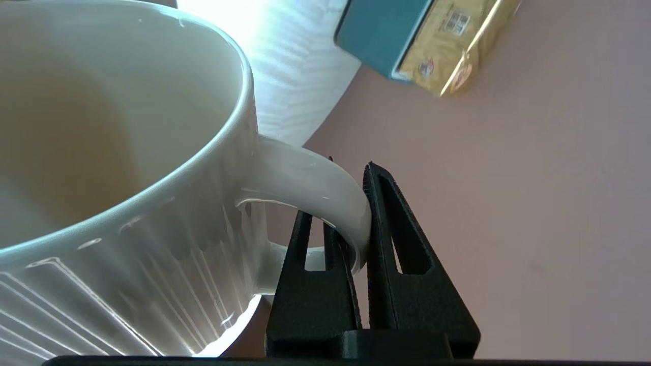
What's the spatial distance between the spot at pixel (x=449, y=46) and the spot at pixel (x=512, y=253)? Use inches. Number only.
Answer: 11.0
What's the z-distance of the spot at pixel (x=445, y=64) from the camera? Use inches. Number only.
Answer: 13.2
Tell me the distance from the camera to the spot at pixel (x=625, y=313). Use inches. Number only.
Answer: 14.4
I wonder if the spot at pixel (x=420, y=264) is further away from the camera than the spot at pixel (x=366, y=140). Return a boolean.
Answer: False
how far away is the spot at pixel (x=616, y=286) from the camera in this shot
Use inches. Number only.
Answer: 14.4
Taking depth into account, what's the distance between the spot at pixel (x=625, y=313) and the spot at pixel (x=445, y=64)? Use inches. Number only.
Answer: 13.9
Work out whether the spot at pixel (x=449, y=46) or the spot at pixel (x=512, y=253) is the more distant one.
Answer: spot at pixel (x=512, y=253)
